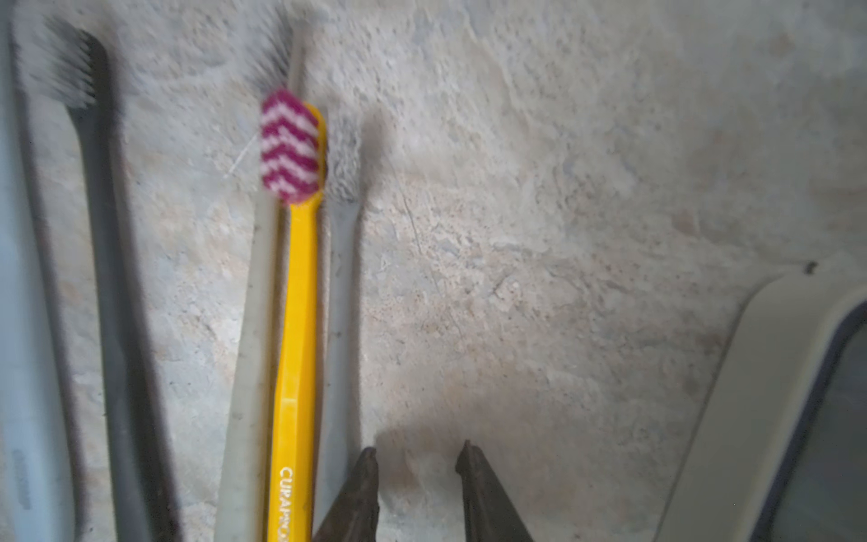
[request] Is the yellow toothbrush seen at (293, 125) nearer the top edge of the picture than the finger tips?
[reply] Yes.
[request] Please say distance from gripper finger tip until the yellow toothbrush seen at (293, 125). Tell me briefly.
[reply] The distance separating the yellow toothbrush seen at (293, 125) from the fingertips is 9.7 centimeters.
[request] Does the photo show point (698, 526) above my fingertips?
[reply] No.
